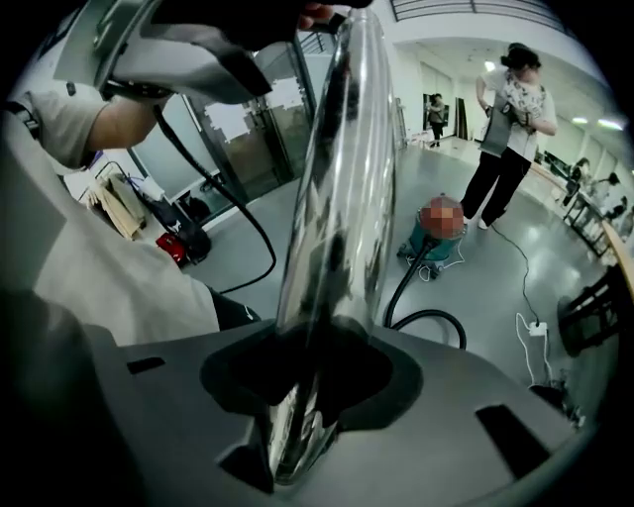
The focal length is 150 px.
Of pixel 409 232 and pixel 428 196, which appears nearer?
pixel 409 232

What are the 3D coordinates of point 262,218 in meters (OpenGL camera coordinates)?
(-0.673, 0.388, -1.906)

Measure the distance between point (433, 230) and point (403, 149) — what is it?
315.2 cm

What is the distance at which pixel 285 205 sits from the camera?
198.8 cm

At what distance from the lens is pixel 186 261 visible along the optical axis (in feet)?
5.588

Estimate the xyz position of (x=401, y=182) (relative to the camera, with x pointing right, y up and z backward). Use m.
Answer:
(1.208, 0.885, -1.771)

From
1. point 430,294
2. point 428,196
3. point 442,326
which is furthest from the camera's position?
point 428,196

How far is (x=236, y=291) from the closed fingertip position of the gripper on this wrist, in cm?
134.0

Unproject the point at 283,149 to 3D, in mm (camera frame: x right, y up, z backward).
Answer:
(-464, 1577, -2120)

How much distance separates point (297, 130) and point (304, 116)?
27.3cm

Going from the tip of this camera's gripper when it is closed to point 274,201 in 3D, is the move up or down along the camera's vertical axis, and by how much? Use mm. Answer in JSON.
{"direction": "up", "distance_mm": 742}

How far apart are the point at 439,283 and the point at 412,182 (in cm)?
150.7

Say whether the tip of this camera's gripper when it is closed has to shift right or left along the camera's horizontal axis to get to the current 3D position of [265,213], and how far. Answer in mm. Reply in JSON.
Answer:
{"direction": "left", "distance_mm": 633}

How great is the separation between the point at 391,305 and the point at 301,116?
2784 millimetres

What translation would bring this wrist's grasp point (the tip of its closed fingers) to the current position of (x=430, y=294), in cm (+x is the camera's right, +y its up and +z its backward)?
(79.4, -26.2, -72.2)

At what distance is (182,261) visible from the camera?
5.476ft

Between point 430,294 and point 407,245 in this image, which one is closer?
point 430,294

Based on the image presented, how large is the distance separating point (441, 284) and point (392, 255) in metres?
0.417

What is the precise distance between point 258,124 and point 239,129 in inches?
11.03

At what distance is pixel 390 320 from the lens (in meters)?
0.780

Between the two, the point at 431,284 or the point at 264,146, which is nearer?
the point at 431,284

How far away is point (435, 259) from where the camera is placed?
0.851 meters

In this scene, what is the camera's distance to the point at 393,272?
3.302 ft

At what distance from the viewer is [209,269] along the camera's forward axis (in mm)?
1493

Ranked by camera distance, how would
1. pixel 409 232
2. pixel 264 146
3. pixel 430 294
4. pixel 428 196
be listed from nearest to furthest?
pixel 430 294 → pixel 409 232 → pixel 428 196 → pixel 264 146

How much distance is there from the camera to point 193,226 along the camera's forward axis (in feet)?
5.224

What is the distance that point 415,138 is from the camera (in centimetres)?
282.7
